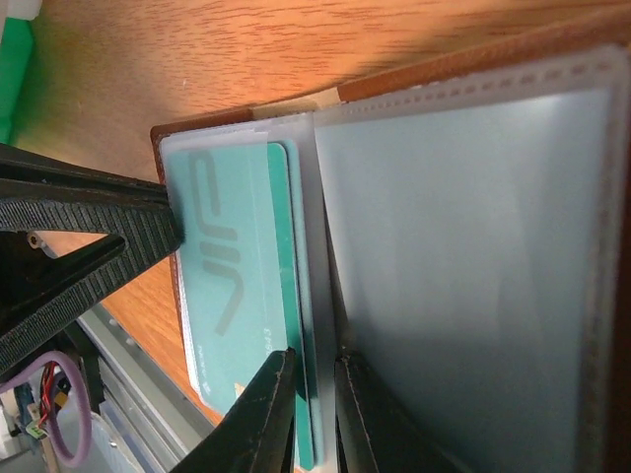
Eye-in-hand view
Input: Camera distance of the point at (135, 190)?
(A) 18.0 cm
(B) 12.7 cm
(C) 9.0 cm
Output: (B) 12.7 cm
Input: distance camera the point at (134, 154)
(A) 28.0 cm
(B) 9.4 cm
(C) 5.5 cm
(D) 16.3 cm
Output: (D) 16.3 cm
Input: I'd like the distance from the camera to the point at (446, 143).
(A) 40.1 cm
(B) 11.4 cm
(C) 21.4 cm
(D) 6.1 cm
Output: (D) 6.1 cm
Input: Could you tell me how far apart the point at (446, 143) and the point at (134, 154) really are?
(A) 1.9 cm
(B) 14.1 cm
(C) 3.7 cm
(D) 7.3 cm
Output: (B) 14.1 cm
Input: Is the point at (349, 299) nearer than 4 cm to the camera or not?
(A) Yes
(B) No
Output: (B) No
Input: So how far is the point at (135, 190) from the point at (280, 140)?
(A) 11.7 cm
(B) 4.0 cm
(C) 6.8 cm
Output: (C) 6.8 cm
Input: How far back from the lens is the point at (280, 140)?
(A) 16.4 cm
(B) 32.7 cm
(C) 4.2 cm
(D) 8.3 cm
Output: (D) 8.3 cm
